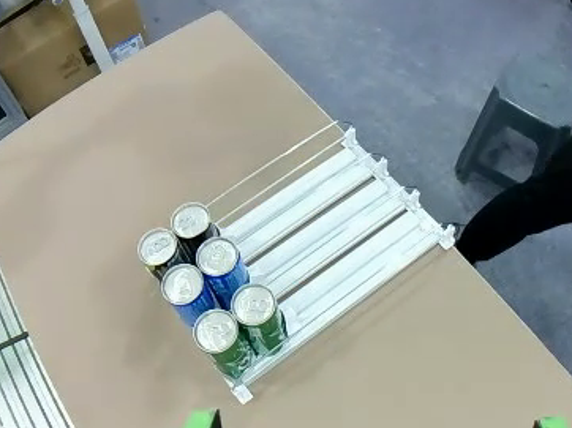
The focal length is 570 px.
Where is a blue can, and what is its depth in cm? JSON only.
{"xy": [218, 259], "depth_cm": 66.0}
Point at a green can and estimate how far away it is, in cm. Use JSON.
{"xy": [253, 304], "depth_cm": 63.8}
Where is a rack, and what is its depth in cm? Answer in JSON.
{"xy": [334, 228], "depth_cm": 83.1}
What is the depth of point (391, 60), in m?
2.133
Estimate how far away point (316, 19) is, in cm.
221.5
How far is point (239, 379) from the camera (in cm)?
72.5
